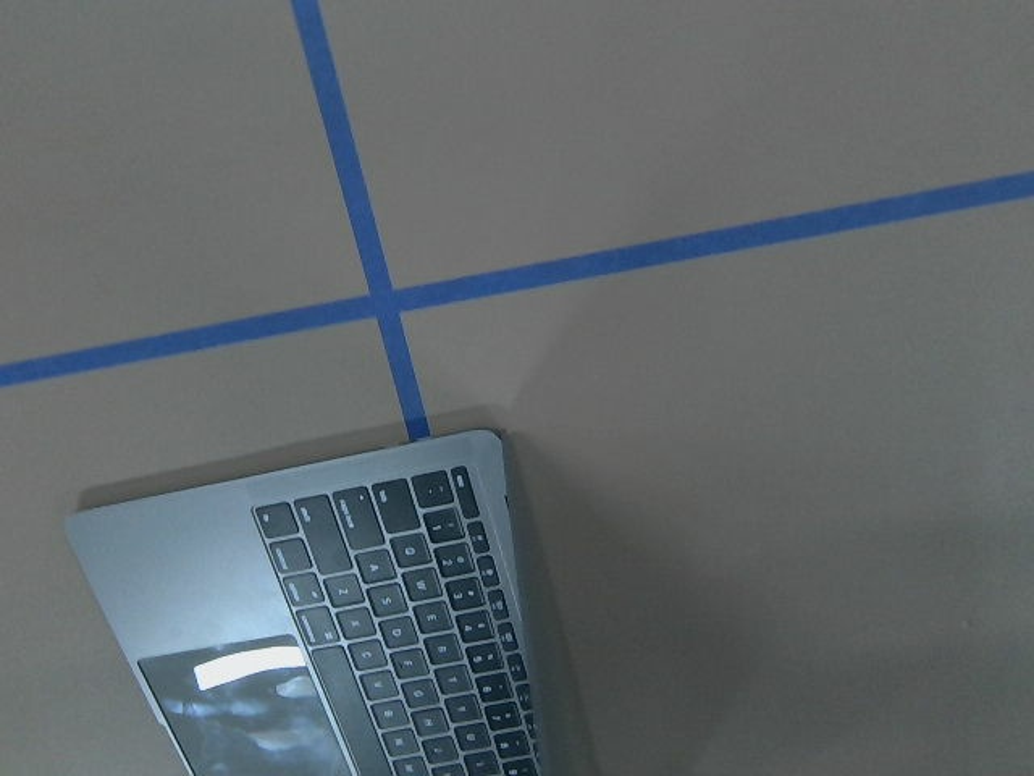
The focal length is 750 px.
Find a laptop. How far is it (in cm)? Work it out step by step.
Position in the image: (317, 618)
Opposite edges: (127, 656), (520, 601)
Size in the image = sqrt((520 - 127)^2 + (656 - 601)^2) = 397 px
True size ≈ 19.9 cm
Depth = focal length * true size / size in the image = 750 * 19.9 / 397 = 37.6 cm
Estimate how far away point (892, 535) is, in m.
0.347
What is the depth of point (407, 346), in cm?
32.2
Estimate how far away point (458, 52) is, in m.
0.282
